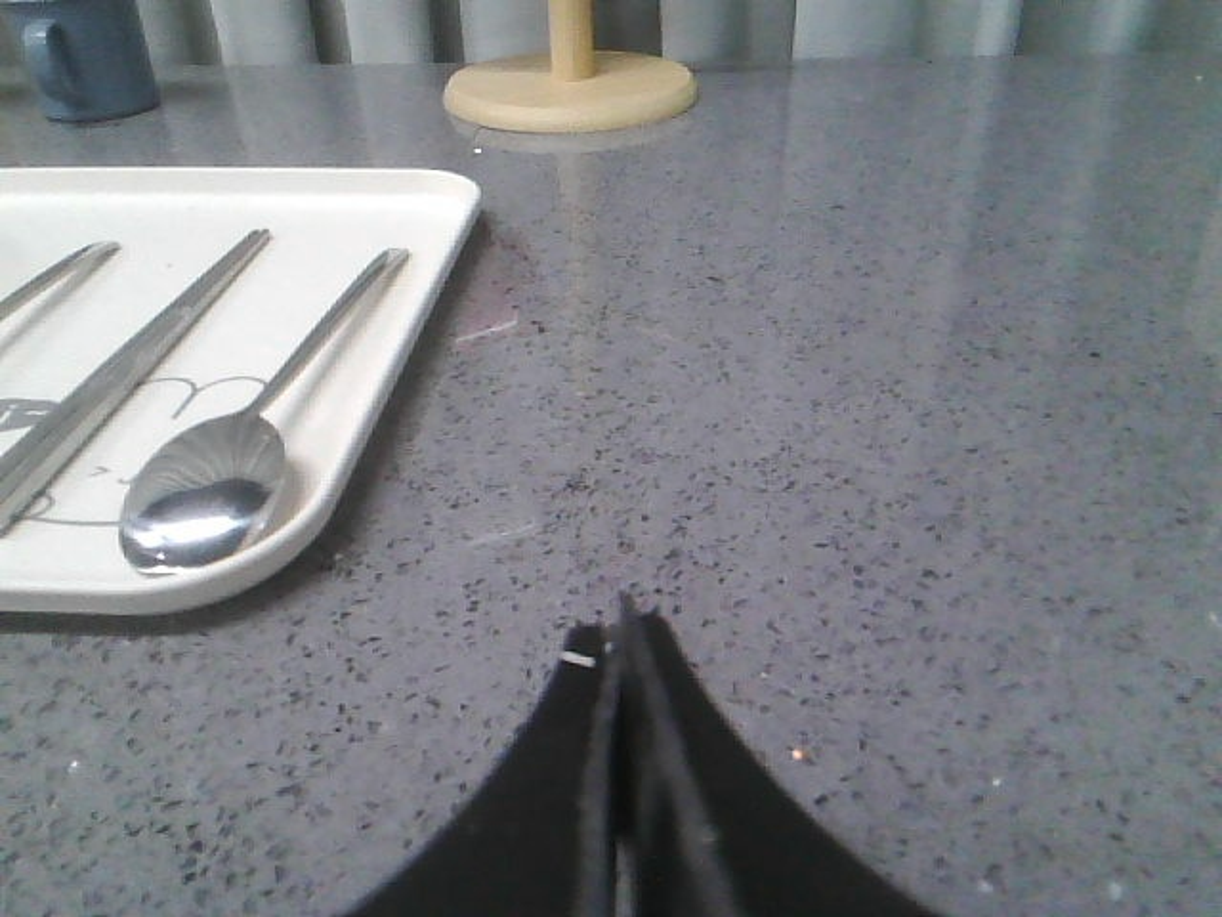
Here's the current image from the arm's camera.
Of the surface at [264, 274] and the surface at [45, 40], the surface at [45, 40] is higher.
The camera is 5.7 inches above the countertop.
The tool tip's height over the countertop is 2.1 inches.
